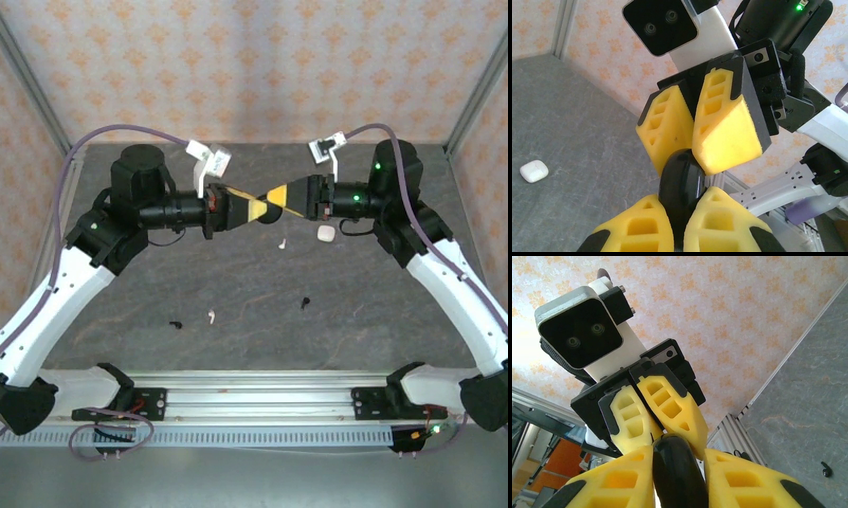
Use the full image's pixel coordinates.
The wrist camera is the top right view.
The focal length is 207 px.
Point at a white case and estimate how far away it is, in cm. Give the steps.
Position in the image: (534, 172)
Edges: (530, 162), (539, 180)
Size in pixels = √((539 - 530)² + (180 - 162)²) = 20 px
Physical size ≈ 4.4 cm
Distance from the camera = focal length × physical size / size in pixels = 207 × 4.4 / 20 = 45.5 cm
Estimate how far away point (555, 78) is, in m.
0.687
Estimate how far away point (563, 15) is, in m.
0.702
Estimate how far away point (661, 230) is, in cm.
6.4
